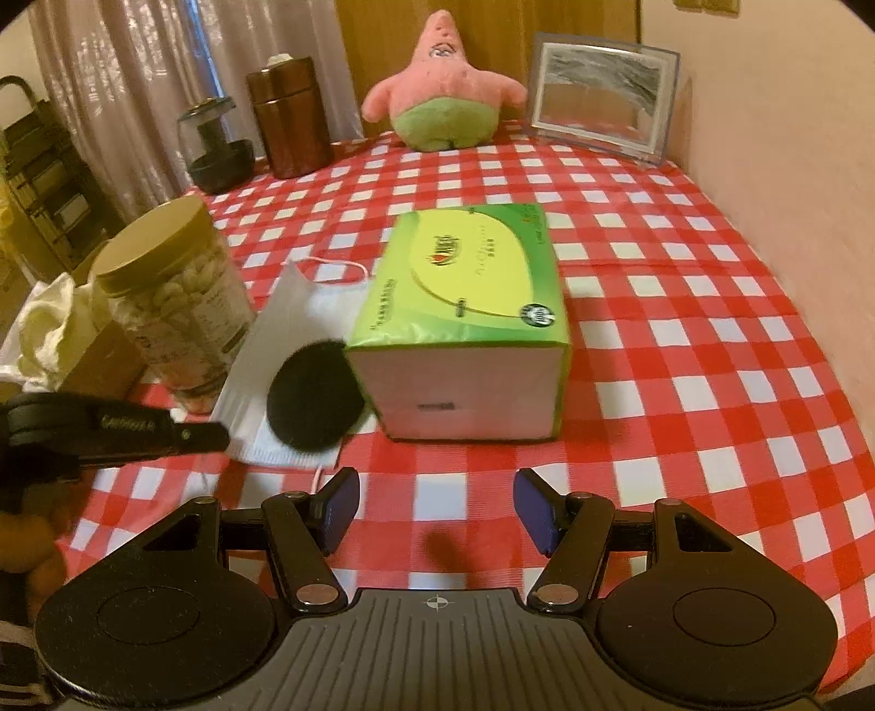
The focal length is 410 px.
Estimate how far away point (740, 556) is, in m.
0.06
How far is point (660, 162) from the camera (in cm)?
42.7
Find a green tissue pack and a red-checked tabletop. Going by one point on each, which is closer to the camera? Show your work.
Green tissue pack: pixel (465, 323), depth: about 17.0 cm
Red-checked tabletop: pixel (683, 339), depth: about 25.5 cm
Compare the depths: 17.0 < 25.5
Answer: green tissue pack
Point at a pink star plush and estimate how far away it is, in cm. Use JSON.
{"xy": [443, 92], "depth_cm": 45.6}
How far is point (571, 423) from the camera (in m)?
0.23
